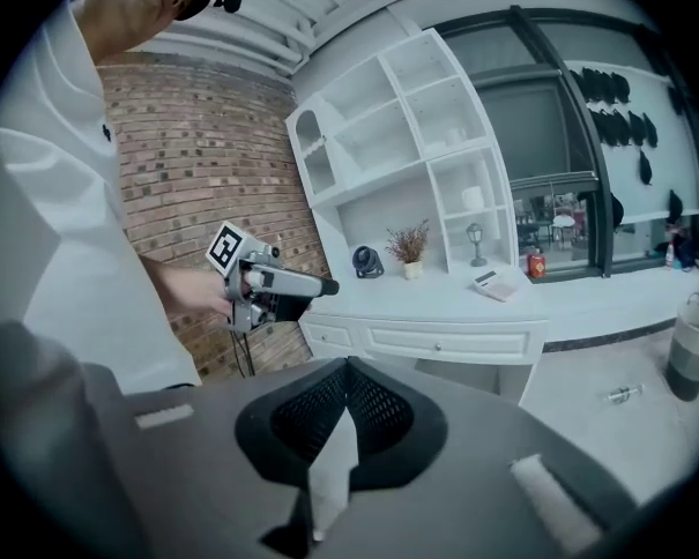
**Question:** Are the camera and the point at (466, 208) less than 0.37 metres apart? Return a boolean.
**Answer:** False

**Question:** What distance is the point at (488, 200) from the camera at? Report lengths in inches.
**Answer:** 29.0 inches.

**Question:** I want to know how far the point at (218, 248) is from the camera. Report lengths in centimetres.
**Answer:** 21.8 centimetres.

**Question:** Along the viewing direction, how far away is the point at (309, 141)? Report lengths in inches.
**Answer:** 35.3 inches.

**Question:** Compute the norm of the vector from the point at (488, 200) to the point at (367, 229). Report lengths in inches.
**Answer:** 29.7 inches.

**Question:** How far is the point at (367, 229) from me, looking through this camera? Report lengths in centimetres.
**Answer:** 116.6 centimetres.

